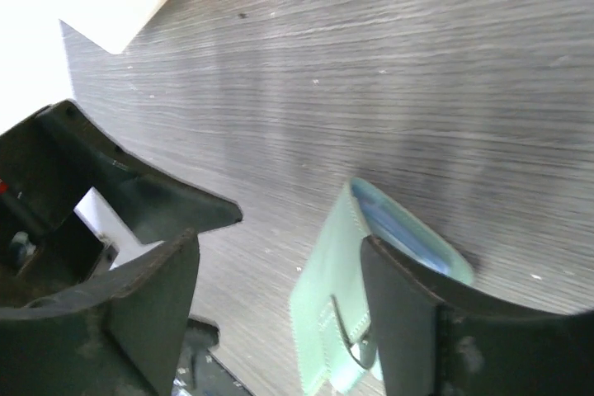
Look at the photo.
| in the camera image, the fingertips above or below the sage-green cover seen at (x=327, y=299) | Above. |
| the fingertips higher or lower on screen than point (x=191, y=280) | Higher. |
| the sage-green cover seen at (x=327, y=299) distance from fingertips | 0.058 m. |
